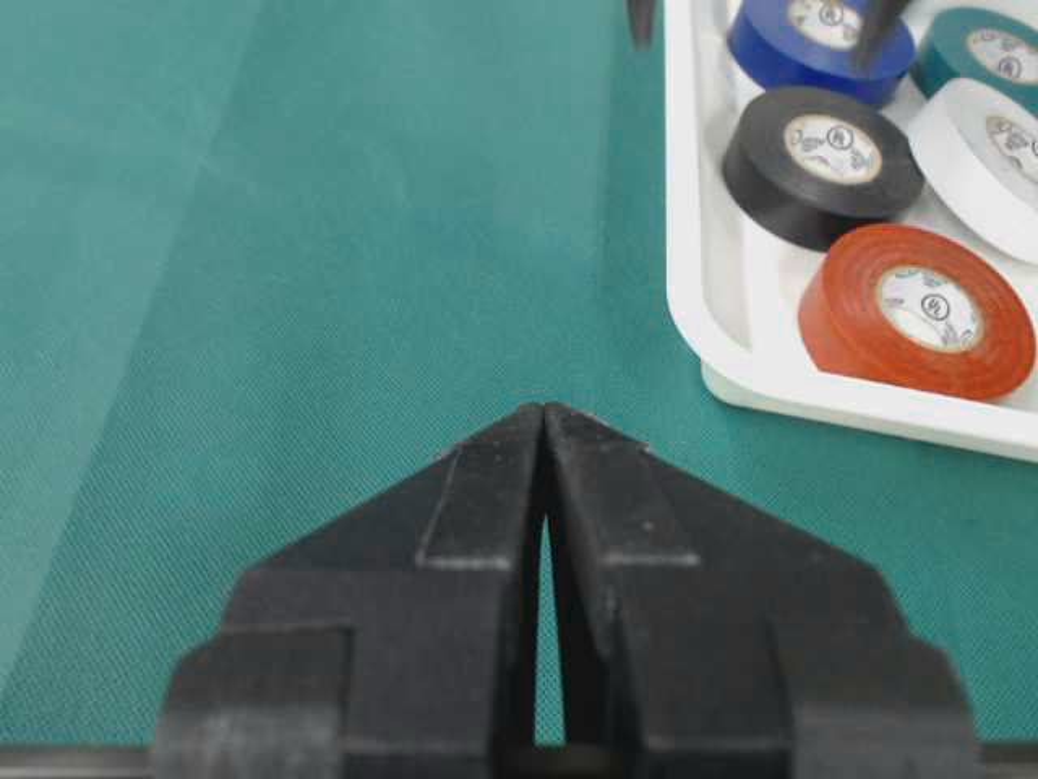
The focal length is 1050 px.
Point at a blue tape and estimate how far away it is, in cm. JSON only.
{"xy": [787, 41], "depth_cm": 38.4}
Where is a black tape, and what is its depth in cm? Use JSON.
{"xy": [798, 203], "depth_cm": 33.9}
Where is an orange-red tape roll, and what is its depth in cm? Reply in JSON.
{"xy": [902, 309], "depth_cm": 30.8}
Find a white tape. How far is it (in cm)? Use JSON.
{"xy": [970, 137], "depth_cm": 34.4}
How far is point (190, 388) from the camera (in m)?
0.290
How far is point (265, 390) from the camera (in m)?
0.292
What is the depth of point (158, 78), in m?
0.366
